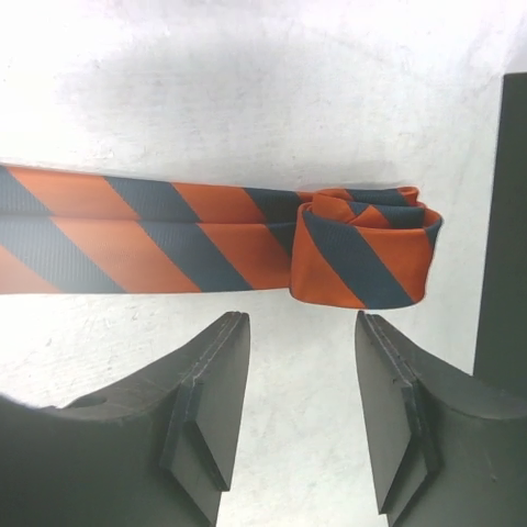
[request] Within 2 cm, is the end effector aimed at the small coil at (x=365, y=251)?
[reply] No.
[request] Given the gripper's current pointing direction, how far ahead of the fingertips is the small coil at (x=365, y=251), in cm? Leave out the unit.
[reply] 3.8
